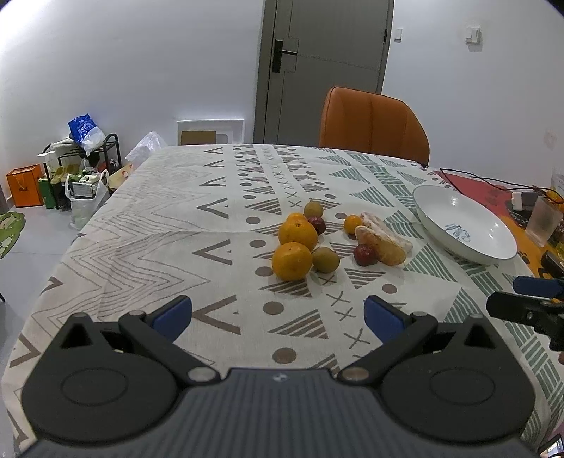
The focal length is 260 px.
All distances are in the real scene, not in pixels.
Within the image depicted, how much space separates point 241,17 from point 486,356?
1853mm

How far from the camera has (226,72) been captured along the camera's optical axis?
1.435 m

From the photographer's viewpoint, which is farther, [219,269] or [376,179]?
[376,179]

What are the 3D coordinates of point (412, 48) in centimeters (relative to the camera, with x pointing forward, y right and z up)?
(115.7, 82.5, 116.0)

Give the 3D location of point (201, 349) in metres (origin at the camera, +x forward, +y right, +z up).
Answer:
(0.184, -0.061, -0.089)

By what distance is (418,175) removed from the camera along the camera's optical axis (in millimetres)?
556

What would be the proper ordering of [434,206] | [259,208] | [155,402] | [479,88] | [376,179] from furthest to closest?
1. [479,88]
2. [376,179]
3. [434,206]
4. [259,208]
5. [155,402]

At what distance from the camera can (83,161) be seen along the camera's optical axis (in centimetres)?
141.4

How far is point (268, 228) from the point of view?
0.328 metres

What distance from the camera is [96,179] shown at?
1.324 metres

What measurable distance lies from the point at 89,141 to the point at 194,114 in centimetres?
75.6

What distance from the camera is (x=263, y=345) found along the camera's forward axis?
19.6 cm

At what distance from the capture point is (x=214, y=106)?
5.115 ft

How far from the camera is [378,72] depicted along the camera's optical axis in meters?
1.524

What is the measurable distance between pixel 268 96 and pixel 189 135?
23.21 inches

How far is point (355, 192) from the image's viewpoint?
43.6 centimetres

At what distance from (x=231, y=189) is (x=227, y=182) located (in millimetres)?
26

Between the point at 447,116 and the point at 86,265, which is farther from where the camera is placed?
the point at 447,116

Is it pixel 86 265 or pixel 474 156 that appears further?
pixel 474 156

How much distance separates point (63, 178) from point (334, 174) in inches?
75.79

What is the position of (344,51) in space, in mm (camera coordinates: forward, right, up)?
(1427, 441, 1251)

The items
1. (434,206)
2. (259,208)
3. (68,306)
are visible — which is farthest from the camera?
(434,206)

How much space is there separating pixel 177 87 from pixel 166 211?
154.2cm
